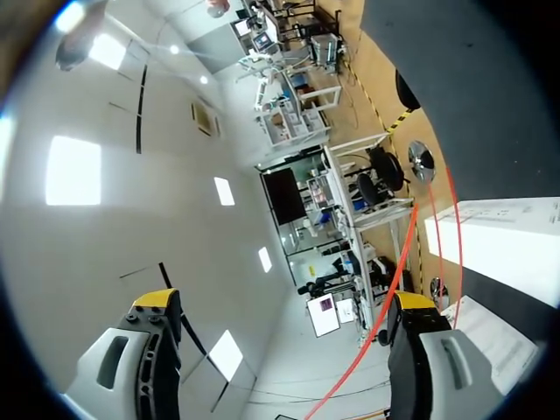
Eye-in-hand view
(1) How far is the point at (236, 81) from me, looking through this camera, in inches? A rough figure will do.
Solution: It's about 84in away.
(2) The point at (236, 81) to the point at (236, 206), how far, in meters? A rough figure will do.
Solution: 2.64m
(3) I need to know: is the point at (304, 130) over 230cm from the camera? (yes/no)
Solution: yes
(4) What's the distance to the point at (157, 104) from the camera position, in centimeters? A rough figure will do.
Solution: 194cm or so.
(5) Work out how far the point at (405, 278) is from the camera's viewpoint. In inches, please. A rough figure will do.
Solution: 79in or so.
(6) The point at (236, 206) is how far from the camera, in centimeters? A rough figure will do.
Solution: About 405cm from the camera.
